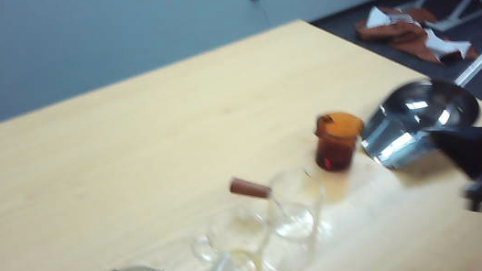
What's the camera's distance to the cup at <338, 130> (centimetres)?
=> 51.9 centimetres
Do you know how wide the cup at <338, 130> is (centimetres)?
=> 5.1 centimetres
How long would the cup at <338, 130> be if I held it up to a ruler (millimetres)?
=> 77 millimetres
